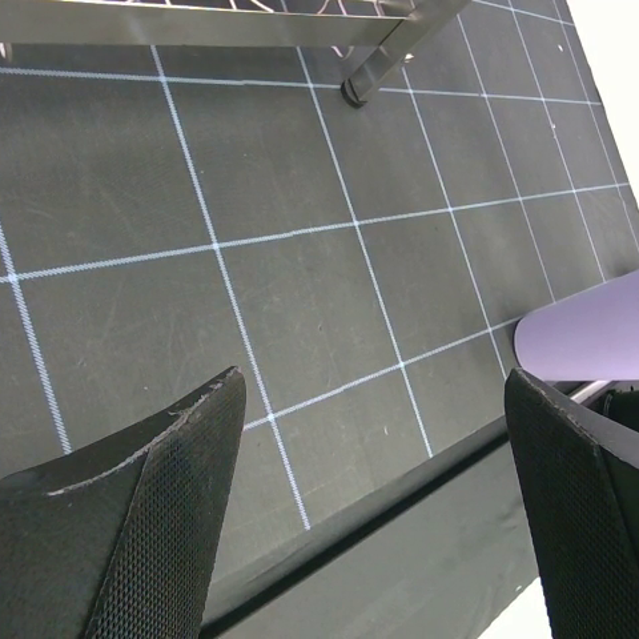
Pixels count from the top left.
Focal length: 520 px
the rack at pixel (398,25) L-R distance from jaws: Right: 1.4cm.
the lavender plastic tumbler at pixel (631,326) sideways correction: Right: 17.6cm.
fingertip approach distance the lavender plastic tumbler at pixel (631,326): 14.6cm.
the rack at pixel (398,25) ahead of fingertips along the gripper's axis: 28.7cm.
